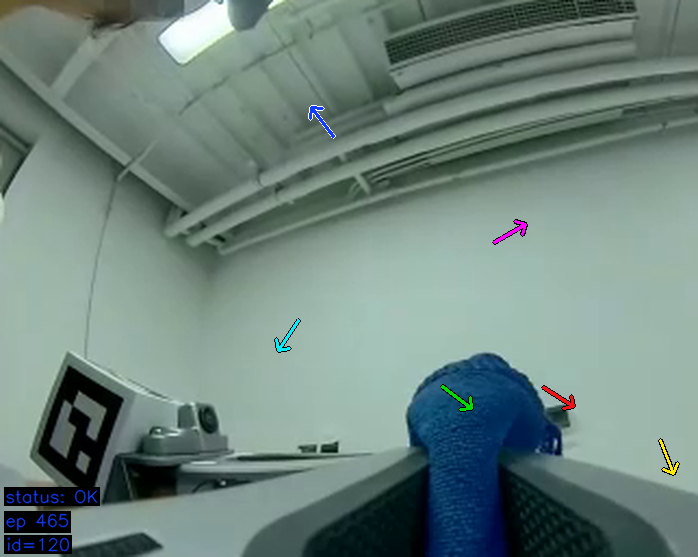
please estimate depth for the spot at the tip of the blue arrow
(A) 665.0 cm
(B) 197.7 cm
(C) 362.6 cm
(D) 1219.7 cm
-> B
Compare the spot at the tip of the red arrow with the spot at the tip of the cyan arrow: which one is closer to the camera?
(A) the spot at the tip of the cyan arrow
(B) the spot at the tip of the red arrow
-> B
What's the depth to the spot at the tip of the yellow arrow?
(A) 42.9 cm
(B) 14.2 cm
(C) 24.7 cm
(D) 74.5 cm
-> D
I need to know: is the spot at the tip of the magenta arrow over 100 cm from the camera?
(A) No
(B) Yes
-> B
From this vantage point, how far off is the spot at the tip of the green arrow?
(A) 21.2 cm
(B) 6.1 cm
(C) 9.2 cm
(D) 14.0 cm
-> C
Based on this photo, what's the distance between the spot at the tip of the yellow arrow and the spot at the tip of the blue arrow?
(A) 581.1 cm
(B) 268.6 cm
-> B
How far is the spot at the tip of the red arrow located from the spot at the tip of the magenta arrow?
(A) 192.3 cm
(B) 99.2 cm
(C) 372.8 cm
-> B
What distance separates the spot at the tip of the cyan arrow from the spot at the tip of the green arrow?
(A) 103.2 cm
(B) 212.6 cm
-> B
